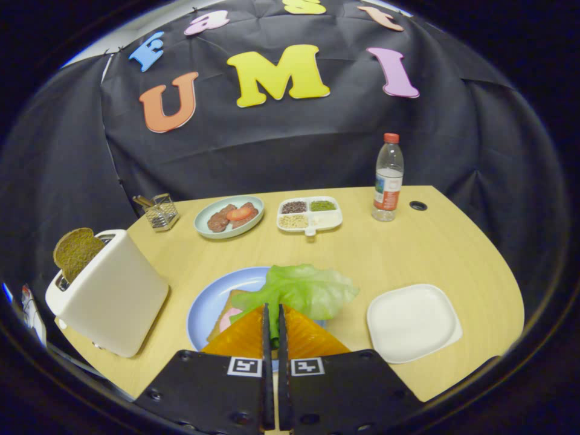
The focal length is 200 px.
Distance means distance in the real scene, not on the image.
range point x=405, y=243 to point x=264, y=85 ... 737 mm
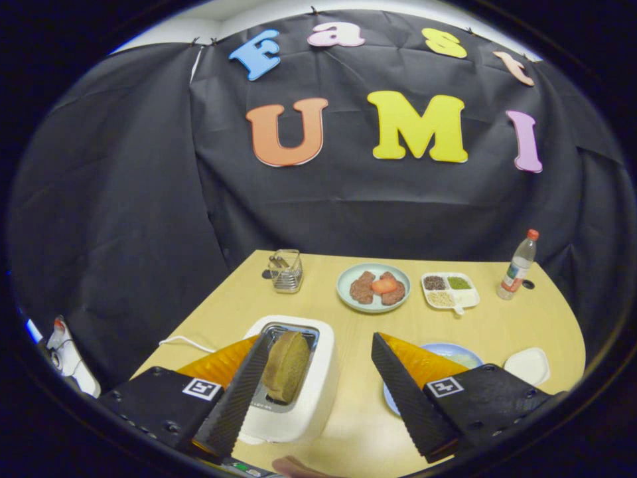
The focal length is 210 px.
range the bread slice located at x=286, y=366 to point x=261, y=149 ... 814 mm
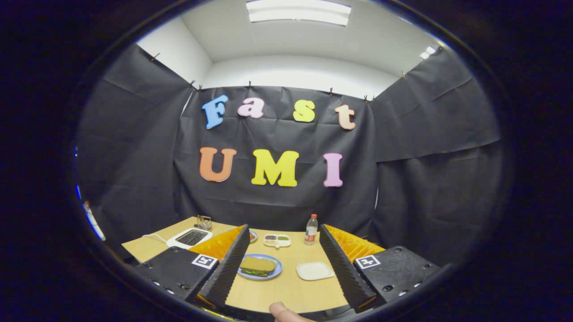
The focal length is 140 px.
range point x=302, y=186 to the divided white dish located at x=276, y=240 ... 518 mm
